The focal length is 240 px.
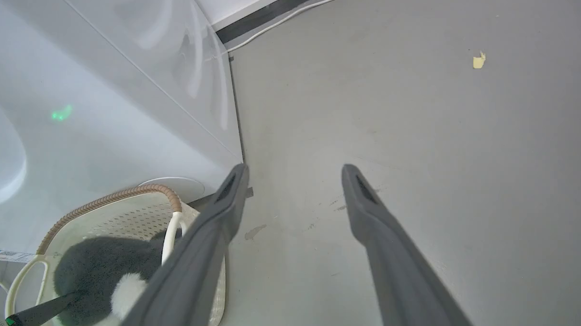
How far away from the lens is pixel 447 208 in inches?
13.59

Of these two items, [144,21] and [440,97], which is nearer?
[144,21]

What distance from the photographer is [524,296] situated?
0.901ft

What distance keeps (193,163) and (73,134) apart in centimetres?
14.2

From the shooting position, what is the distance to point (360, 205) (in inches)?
3.47

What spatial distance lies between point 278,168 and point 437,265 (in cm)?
29.9

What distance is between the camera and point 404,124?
0.426 metres

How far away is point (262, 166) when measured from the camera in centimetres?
48.7

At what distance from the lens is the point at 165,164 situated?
33.7 cm

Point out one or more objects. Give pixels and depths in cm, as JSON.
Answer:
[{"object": "small yellowish scrap", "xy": [478, 59], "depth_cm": 43.1}]

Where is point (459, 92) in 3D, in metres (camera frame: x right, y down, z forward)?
(0.305, -0.129, 0.418)

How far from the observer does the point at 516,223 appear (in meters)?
0.309

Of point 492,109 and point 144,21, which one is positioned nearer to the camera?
point 144,21

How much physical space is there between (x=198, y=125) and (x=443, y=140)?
1.311 feet

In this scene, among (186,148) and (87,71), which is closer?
(87,71)

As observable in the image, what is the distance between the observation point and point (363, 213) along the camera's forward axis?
3.35 inches

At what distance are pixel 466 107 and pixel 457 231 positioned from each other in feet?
0.719

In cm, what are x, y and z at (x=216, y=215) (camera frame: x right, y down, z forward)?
(-2.5, 1.8, 8.0)
